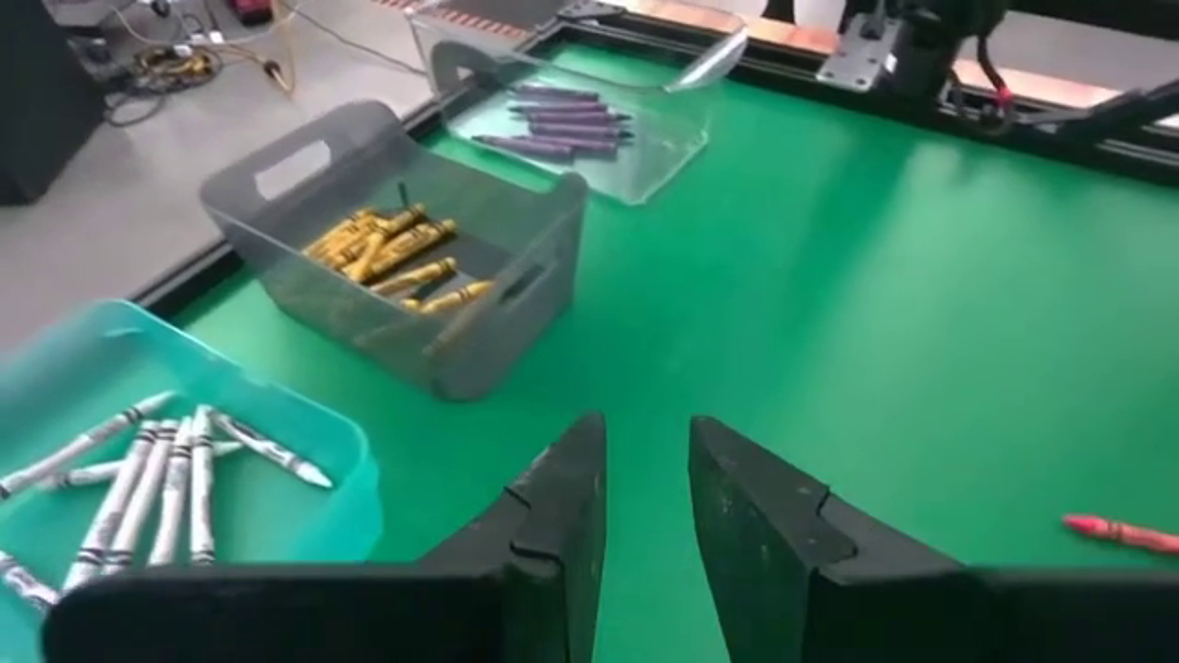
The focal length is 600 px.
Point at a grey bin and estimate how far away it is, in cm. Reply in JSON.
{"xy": [328, 172], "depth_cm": 41.0}
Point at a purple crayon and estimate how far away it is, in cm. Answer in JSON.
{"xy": [529, 148], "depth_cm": 50.5}
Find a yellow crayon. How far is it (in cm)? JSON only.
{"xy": [439, 267], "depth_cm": 39.7}
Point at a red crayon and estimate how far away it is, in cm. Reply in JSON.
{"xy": [1098, 527], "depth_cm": 28.9}
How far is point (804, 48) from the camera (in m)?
0.63
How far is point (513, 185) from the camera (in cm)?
38.6
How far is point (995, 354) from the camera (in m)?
0.37
